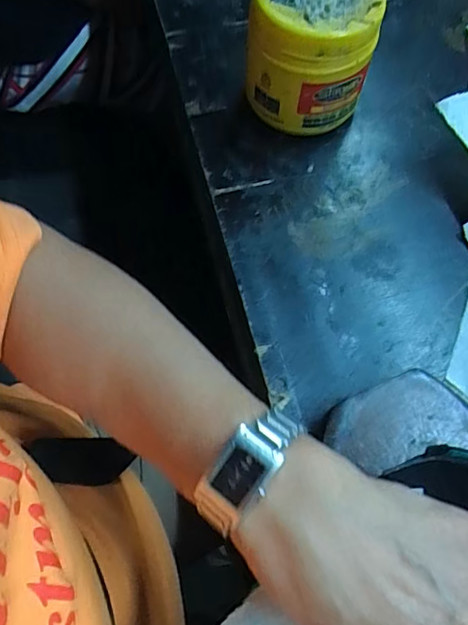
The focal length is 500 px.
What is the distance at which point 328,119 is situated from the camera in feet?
1.274

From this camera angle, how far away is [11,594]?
207 millimetres

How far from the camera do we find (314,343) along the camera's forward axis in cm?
34.5

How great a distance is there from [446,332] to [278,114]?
0.204 metres

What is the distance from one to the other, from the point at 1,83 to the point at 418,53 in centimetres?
52.0

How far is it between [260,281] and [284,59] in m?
0.152

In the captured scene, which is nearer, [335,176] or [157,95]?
[335,176]

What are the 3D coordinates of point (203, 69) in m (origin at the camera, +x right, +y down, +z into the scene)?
(-0.027, -0.213, 0.437)

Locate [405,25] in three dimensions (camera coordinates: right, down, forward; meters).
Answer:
(0.153, -0.256, 0.448)

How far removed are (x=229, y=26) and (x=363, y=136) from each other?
0.161m

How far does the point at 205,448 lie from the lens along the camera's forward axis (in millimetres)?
203

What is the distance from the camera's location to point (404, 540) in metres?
0.191

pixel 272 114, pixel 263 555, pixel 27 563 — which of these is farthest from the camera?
pixel 272 114

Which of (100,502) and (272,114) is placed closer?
(100,502)

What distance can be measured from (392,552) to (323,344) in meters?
0.171

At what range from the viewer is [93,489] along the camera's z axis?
12.66 inches

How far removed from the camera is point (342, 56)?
334 millimetres

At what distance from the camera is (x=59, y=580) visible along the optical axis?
22.9 cm

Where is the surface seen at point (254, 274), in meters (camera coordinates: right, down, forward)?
(0.015, -0.028, 0.363)

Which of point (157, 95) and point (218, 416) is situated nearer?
point (218, 416)

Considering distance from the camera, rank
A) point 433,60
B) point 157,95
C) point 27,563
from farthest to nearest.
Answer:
point 157,95 → point 433,60 → point 27,563

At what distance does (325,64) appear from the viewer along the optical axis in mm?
338

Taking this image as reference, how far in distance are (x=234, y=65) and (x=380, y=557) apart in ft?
1.302
